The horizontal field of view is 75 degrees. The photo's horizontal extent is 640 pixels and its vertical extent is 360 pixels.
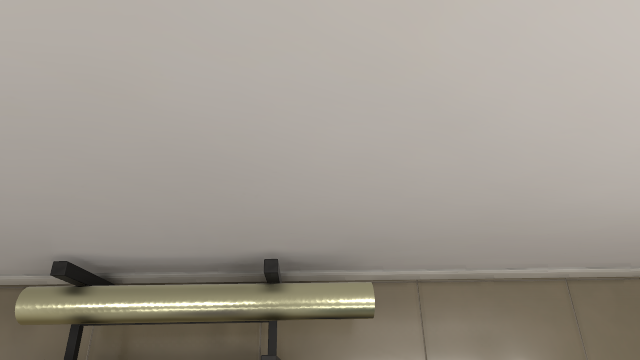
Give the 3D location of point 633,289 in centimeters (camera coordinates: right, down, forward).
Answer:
(111.0, 38.8, 148.9)

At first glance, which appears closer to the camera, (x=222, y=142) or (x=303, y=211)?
(x=222, y=142)

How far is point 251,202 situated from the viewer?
819 mm

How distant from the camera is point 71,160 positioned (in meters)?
0.646

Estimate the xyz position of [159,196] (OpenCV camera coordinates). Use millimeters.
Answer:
(-298, 31, 781)

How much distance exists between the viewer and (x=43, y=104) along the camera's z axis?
51.4 cm

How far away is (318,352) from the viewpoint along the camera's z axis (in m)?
1.353

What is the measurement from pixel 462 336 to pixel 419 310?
0.159m

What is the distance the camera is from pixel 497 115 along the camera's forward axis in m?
0.559

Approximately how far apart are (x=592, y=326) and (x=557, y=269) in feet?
0.789

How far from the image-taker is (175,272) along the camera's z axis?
4.395ft

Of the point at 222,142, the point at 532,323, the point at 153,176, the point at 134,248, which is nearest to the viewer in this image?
the point at 222,142

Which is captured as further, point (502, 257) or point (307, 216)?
point (502, 257)

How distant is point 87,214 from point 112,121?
15.59 inches

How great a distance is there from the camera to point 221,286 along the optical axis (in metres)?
1.153

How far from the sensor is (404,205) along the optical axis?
852 millimetres

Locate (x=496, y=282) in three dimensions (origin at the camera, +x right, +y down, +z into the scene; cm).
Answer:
(62.0, 36.0, 147.7)

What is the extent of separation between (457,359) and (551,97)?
1095 millimetres

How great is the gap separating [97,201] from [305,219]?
410 millimetres

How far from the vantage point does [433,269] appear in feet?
4.538

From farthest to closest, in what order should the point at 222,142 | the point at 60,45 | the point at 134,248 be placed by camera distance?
the point at 134,248, the point at 222,142, the point at 60,45

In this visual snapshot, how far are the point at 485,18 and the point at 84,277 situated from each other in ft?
3.997
